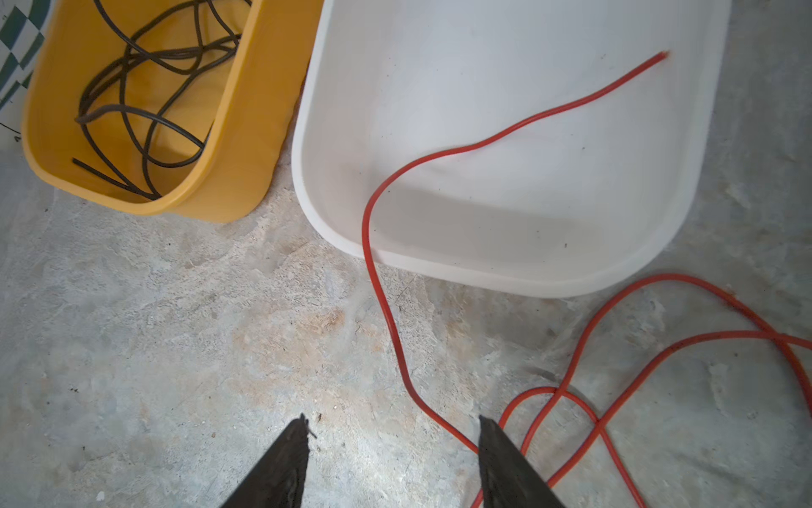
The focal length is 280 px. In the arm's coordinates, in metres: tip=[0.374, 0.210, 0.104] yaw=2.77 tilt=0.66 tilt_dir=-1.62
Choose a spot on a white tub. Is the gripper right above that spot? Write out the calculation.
White tub: at (545, 214)
Where the gripper would land: (421, 382)
Gap right in the image ≈ 0.078 m
Gap up in the image ≈ 0.094 m
Image right, in the arm's axes = (cos(yaw), sin(yaw)) = (cos(2.77), sin(2.77)) = (-0.932, 0.363)
Image up, in the arm's axes = (-sin(yaw), cos(yaw)) = (-0.363, -0.932)
Move = gap right × image right + gap up × image up = 0.078 × (-0.932, 0.363) + 0.094 × (-0.363, -0.932) = (-0.107, -0.059) m
New position = tip + move = (0.374, 0.210) + (-0.107, -0.059) = (0.267, 0.151) m
Distance to move = √((-0.107)² + (-0.059)²) = 0.122 m
Lined up (within 0.02 m)? 0.122 ≥ 0.02, so no
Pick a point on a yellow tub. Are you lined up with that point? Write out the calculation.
Yellow tub: at (246, 96)
Where the gripper would land: (421, 382)
Gap right in the image ≈ -0.086 m
Gap up in the image ≈ 0.153 m
Image right, in the arm's axes = (cos(yaw), sin(yaw)) = (cos(2.77), sin(2.77)) = (-0.932, 0.363)
Image up, in the arm's axes = (-sin(yaw), cos(yaw)) = (-0.363, -0.932)
Move = gap right × image right + gap up × image up = -0.086 × (-0.932, 0.363) + 0.153 × (-0.363, -0.932) = (0.025, -0.174) m
New position = tip + move = (0.374, 0.210) + (0.025, -0.174) = (0.399, 0.036) m
Distance to move = √(0.025² + (-0.174)²) = 0.176 m
Lined up (within 0.02 m)? 0.176 ≥ 0.02, so no
